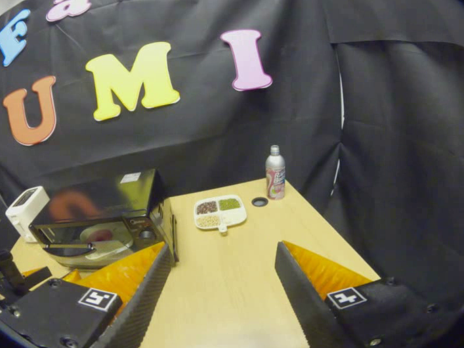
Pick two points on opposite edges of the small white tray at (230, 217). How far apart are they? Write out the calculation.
Real size: about 16.1 cm
Edge pixels: (193, 219), (245, 210)
Apparent size = sqrt((245 - 193)^2 + (219 - 210)^2) = 53 px
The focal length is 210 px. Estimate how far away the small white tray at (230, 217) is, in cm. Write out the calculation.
Distance from the camera = focal length * real size / apparent size = 210 * 16.1 / 53 = 63.8 cm
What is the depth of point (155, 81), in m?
0.69
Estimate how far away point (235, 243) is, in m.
0.51
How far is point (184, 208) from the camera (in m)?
0.71
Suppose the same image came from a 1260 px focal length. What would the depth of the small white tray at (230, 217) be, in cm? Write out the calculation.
Distance from the camera = focal length * real size / apparent size = 1260 * 16.1 / 53 = 382.8 cm
